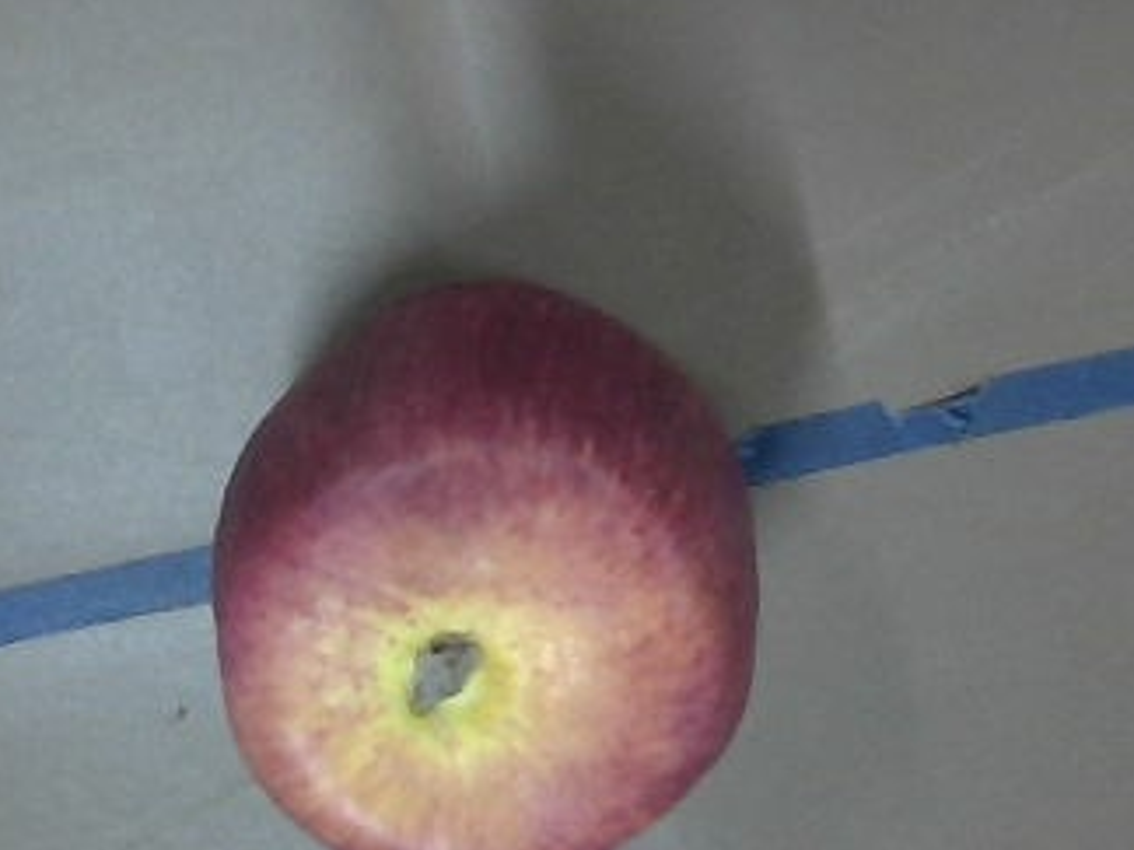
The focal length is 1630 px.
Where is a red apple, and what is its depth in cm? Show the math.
Position in the image: (484, 533)
Edges: (215, 585), (754, 585)
Size in the image = 754 - 215 = 539 px
Actual size ~ 6.7 cm
Distance from the camera = focal length * actual size / size in the image = 1630 * 6.7 / 539 = 20.3 cm
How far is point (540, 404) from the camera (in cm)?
19.8
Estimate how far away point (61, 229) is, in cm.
24.2
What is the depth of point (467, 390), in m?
0.200
